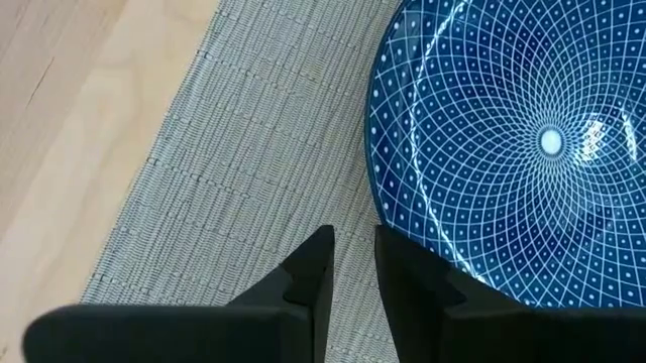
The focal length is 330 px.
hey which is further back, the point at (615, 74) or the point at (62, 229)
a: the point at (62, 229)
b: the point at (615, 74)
b

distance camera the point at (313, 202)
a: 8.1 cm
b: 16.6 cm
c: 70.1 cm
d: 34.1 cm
b

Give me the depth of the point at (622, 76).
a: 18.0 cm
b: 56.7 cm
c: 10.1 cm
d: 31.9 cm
a

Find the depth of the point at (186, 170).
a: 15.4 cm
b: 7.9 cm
a

